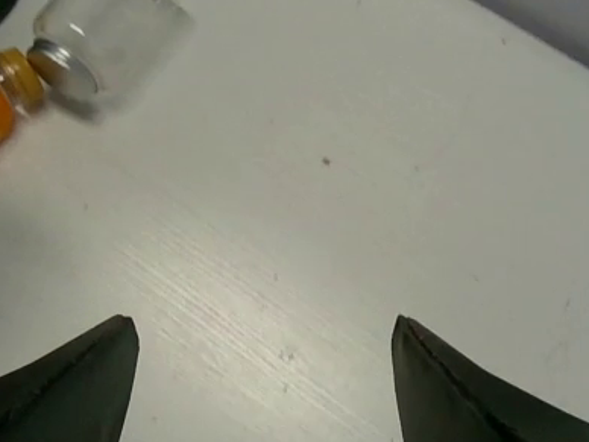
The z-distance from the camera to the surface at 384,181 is 18.6 inches.
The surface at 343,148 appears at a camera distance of 18.9 inches.
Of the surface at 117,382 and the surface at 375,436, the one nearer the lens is the surface at 117,382.
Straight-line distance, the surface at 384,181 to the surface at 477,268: 3.8 inches.
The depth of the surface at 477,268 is 17.9 inches.
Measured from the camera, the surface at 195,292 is 16.7 inches away.
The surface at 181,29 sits 20.0 inches from the camera.
